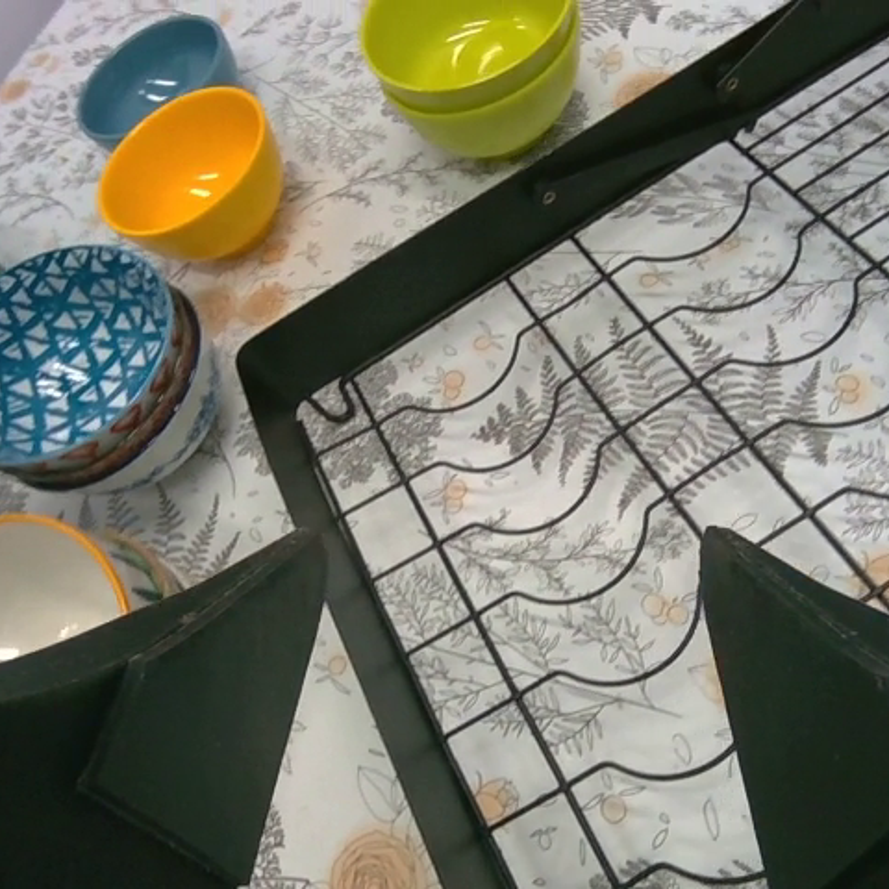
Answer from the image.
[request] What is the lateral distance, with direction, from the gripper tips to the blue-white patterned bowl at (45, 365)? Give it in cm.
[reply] 24.3cm left.
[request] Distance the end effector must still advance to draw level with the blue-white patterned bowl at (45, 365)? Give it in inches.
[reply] Roughly 7.5in.
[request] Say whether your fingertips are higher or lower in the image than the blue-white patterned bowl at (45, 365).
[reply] Lower.
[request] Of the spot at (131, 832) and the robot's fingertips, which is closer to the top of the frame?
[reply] The robot's fingertips.
